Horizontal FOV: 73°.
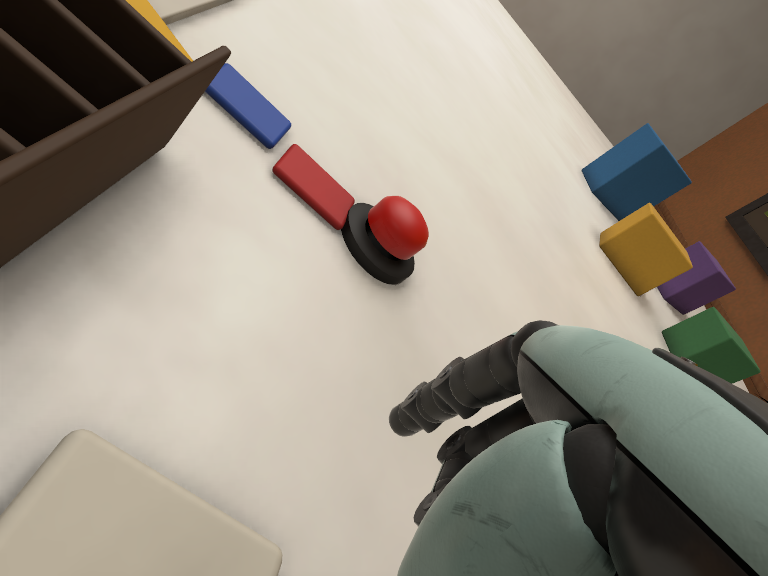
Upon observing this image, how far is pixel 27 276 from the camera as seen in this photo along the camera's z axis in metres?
0.22

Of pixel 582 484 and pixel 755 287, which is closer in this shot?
pixel 582 484

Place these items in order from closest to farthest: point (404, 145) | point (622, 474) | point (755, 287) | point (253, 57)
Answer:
1. point (622, 474)
2. point (253, 57)
3. point (404, 145)
4. point (755, 287)

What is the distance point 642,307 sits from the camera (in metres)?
1.08

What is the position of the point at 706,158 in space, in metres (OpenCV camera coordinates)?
(1.541, -0.619, 2.465)

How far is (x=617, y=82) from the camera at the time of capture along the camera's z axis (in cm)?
368.9

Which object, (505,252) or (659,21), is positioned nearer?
(505,252)

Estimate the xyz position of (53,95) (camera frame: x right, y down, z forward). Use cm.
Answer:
(-11.8, -6.9, 18.4)

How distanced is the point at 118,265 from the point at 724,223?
94.61 inches

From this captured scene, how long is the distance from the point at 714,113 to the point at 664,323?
3.35 m

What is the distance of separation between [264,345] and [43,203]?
134 millimetres

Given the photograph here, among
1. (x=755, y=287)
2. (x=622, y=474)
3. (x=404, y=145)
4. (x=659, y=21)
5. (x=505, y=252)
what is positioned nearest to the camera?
(x=622, y=474)

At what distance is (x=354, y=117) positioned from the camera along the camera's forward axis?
54.8 cm

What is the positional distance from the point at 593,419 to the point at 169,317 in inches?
9.00

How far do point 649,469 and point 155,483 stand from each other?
183 mm

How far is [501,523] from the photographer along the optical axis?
2.80 inches

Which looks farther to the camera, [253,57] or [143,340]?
[253,57]

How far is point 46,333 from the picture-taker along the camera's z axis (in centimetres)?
21.4

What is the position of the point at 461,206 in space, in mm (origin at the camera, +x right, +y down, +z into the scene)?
(95, -100, 635)

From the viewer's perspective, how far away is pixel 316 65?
54.8 centimetres

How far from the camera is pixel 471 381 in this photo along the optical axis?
0.451 ft

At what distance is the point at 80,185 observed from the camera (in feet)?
0.71

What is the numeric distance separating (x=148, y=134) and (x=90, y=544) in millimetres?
180
